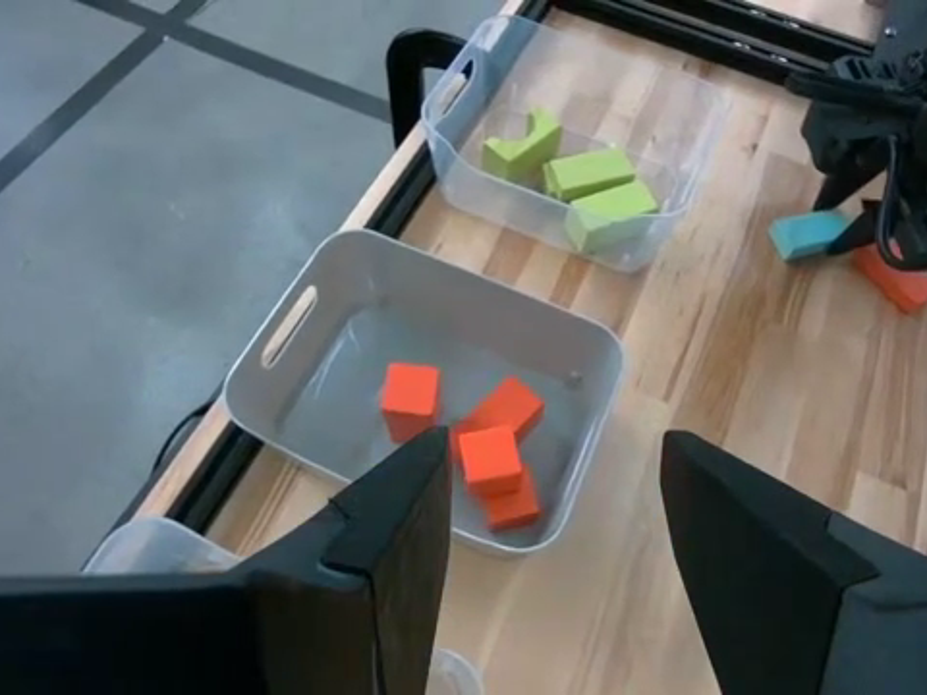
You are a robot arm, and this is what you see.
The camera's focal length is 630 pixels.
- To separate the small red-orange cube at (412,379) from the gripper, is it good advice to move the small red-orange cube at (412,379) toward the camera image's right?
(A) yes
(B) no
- (B)
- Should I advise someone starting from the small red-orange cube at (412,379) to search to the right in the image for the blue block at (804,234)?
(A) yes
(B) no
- (A)
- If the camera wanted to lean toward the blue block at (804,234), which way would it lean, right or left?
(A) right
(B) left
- (A)
